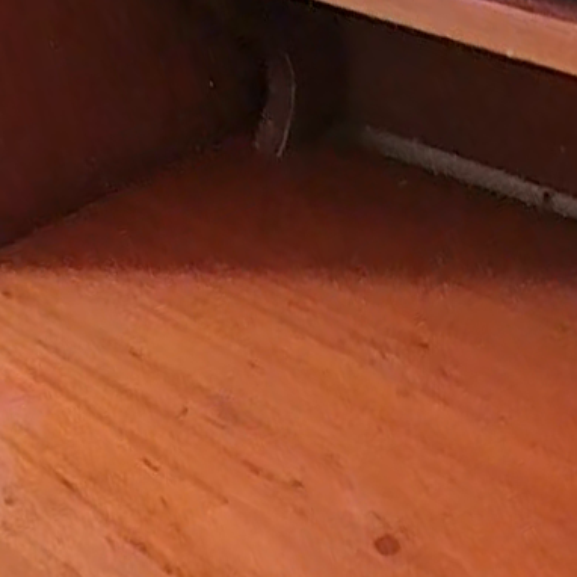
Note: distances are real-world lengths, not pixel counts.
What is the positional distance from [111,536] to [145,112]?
0.325 meters

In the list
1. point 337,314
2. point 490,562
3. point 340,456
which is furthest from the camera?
point 337,314

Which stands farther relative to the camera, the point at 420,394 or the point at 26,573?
the point at 420,394

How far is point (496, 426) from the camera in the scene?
1.625ft

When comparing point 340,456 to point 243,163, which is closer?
point 340,456

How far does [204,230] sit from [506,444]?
339mm

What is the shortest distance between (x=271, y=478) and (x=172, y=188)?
318mm

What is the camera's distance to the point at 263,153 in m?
0.734

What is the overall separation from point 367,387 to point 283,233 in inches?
11.23

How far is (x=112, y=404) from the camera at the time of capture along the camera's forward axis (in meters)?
0.512

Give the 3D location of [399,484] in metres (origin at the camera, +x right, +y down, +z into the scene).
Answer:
(0.050, 0.087, 0.464)

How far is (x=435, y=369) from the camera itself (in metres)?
0.527

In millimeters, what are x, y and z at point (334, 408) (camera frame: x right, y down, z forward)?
(23, 58, 504)

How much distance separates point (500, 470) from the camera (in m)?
0.470

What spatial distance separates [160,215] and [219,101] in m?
0.106

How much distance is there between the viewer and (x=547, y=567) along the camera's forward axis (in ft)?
1.392

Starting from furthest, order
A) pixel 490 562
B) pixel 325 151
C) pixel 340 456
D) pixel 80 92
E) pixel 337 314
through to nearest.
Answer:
1. pixel 325 151
2. pixel 80 92
3. pixel 337 314
4. pixel 340 456
5. pixel 490 562

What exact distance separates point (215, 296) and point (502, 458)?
19.3cm

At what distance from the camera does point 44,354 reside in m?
0.555

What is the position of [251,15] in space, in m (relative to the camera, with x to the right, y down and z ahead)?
(-0.022, -0.161, 0.604)

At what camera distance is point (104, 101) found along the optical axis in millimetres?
672

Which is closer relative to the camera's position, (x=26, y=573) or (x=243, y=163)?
(x=26, y=573)

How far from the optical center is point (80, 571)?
0.432 metres
